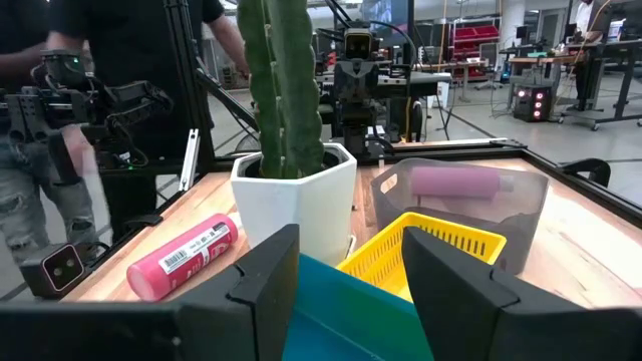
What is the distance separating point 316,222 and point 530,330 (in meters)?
0.284

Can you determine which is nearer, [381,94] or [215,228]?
[215,228]

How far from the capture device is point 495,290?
2.46 inches

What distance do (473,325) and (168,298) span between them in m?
0.380

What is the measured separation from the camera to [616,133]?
12.268ft

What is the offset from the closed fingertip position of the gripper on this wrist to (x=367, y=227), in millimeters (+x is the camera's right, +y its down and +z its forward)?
(58, 48, 379)

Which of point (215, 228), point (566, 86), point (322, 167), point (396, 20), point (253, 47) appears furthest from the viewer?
point (566, 86)

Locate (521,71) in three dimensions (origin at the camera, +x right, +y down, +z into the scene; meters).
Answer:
(3.058, -1.704, 4.945)

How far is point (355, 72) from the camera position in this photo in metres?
0.523

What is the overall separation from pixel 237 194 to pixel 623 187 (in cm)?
323.2

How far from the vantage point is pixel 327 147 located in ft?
1.315

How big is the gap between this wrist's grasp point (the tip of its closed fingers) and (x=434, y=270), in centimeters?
3.4

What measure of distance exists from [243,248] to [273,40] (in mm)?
282

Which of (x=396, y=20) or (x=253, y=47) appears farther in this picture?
(x=396, y=20)

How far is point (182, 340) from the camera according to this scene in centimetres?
3.6

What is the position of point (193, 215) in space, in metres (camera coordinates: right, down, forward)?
(-0.228, 0.057, 0.574)

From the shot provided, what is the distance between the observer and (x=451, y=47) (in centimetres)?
496.9

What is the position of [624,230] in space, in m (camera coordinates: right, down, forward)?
(0.402, 0.063, 0.428)

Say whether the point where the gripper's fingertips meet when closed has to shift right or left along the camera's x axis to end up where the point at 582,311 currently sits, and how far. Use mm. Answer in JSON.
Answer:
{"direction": "right", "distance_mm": 23}

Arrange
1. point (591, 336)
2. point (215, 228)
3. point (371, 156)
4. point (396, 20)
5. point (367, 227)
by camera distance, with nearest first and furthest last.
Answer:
point (591, 336), point (215, 228), point (367, 227), point (371, 156), point (396, 20)

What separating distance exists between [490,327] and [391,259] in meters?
0.325

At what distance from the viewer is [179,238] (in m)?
0.411

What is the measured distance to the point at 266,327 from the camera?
0.068 m

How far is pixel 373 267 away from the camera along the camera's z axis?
349 millimetres

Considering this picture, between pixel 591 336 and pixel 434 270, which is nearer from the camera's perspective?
pixel 591 336

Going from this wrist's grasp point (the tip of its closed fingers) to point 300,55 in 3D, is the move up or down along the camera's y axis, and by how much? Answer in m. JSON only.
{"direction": "up", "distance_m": 0.139}

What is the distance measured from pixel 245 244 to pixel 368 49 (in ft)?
1.260
